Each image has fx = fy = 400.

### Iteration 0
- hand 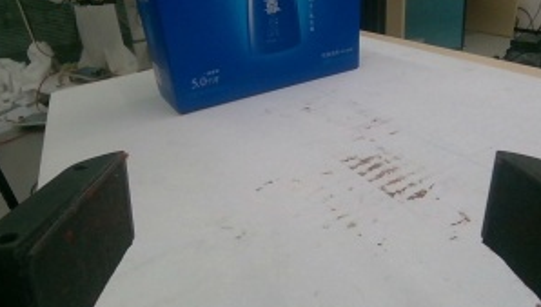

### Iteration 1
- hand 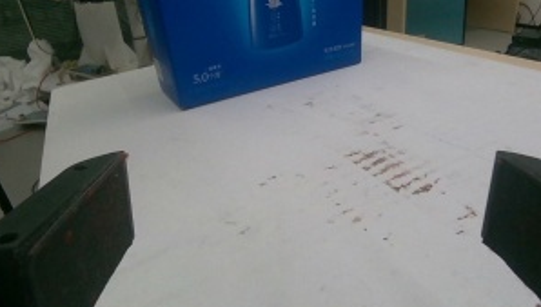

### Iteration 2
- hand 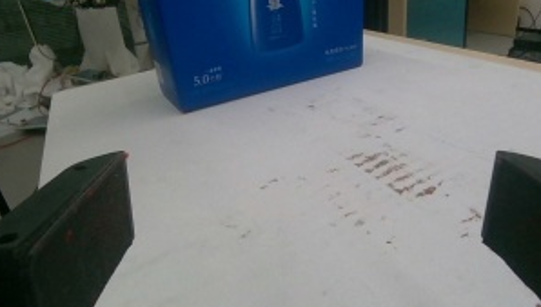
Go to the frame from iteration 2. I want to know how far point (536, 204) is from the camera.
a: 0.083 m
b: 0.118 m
a
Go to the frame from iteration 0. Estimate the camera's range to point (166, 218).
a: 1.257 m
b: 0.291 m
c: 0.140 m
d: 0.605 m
b
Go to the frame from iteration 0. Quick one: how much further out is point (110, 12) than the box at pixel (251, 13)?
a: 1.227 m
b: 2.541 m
b
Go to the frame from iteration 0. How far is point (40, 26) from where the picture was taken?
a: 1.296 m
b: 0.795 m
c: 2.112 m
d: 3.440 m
d
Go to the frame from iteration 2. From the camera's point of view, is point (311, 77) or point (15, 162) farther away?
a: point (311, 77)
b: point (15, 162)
b
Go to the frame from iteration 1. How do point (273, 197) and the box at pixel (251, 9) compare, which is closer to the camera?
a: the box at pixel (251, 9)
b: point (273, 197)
b
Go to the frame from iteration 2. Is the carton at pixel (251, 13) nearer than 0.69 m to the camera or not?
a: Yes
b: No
a
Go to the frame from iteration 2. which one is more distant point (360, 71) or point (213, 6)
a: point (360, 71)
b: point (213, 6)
a
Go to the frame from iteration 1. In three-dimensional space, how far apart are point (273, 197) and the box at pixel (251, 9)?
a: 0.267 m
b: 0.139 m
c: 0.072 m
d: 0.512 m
a
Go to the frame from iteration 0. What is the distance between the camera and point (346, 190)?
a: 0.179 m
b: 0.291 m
b
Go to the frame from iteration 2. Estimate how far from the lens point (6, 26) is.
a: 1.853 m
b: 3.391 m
b
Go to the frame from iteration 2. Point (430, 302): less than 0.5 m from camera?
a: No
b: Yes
b
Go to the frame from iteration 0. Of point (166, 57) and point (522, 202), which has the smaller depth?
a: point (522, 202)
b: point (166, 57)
a
